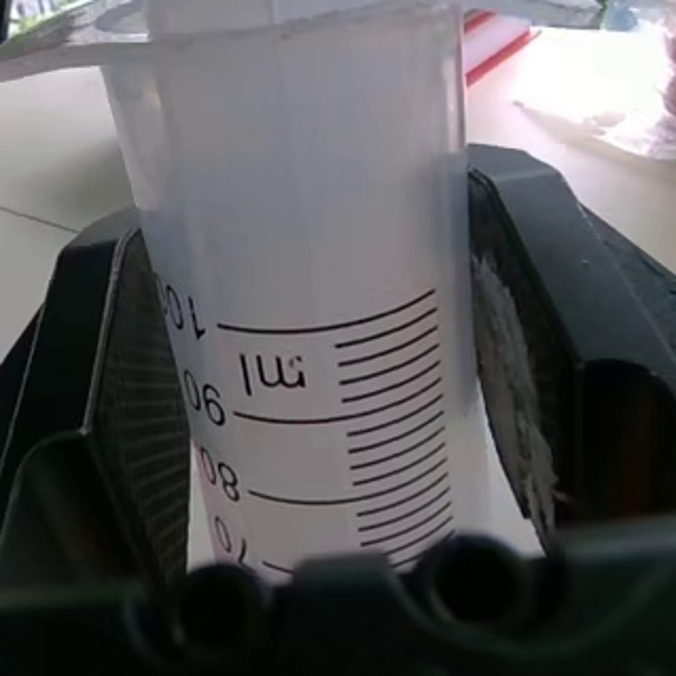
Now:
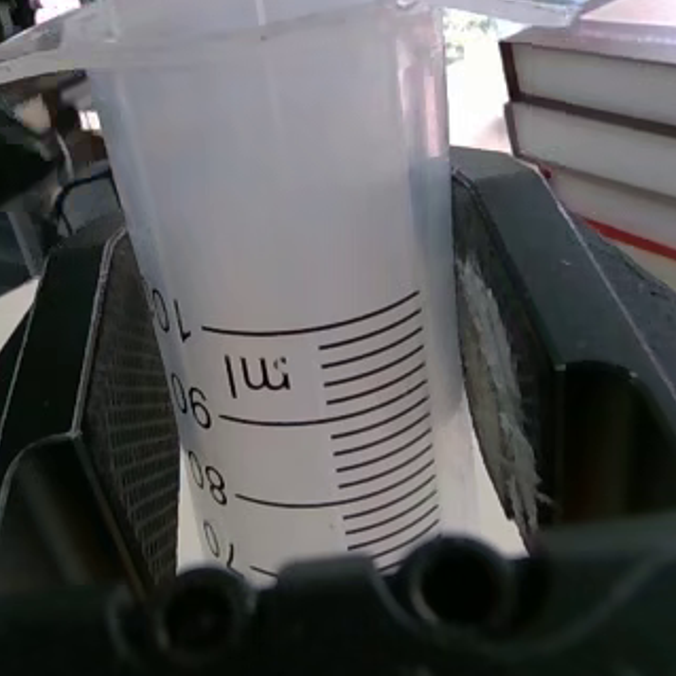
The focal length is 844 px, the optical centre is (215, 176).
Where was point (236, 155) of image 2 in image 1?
moved
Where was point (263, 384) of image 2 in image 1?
moved
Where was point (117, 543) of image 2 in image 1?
on the gripper
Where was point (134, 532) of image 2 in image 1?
on the gripper
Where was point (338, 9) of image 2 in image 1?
moved
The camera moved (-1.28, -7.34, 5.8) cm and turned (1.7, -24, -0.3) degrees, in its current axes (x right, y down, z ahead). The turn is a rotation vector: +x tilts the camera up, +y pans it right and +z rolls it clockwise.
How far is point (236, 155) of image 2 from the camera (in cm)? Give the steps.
Same point in image 1: it moved, so can't triangulate
Estimated depth ≈ 7.5 cm
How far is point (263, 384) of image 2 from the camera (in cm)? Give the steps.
Same point in image 1: it moved, so can't triangulate
Estimated depth ≈ 8.3 cm
